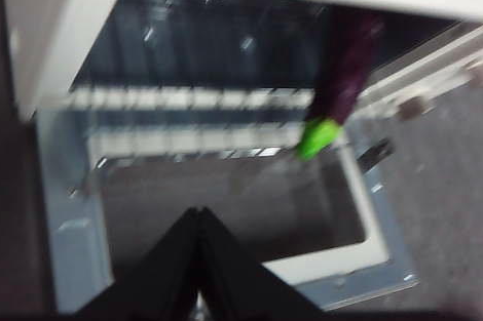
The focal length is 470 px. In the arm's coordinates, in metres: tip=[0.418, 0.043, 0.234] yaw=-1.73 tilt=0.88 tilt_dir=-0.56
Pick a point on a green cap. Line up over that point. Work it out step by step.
Green cap: at (321, 131)
Spot straight below the gripper: (72, 299)
Gap right in the image ≈ 0.148 m
Gap up in the image ≈ 0.110 m
Image right, in the arm's axes = (cos(yaw), sin(yaw)) = (cos(-1.73), sin(-1.73)) = (-0.159, -0.987)
Image up, in the arm's axes = (-sin(yaw), cos(yaw)) = (0.987, -0.159)
Move = gap right × image right + gap up × image up = 0.148 × (-0.159, -0.987) + 0.110 × (0.987, -0.159) = (0.085, -0.164) m
New position = tip + move = (0.418, 0.043) + (0.085, -0.164) = (0.503, -0.121) m
Length of the move = √(0.085² + (-0.164)²) = 0.185 m
Lined up before moving (within 0.02 m)? 0.185 ≥ 0.02, so no
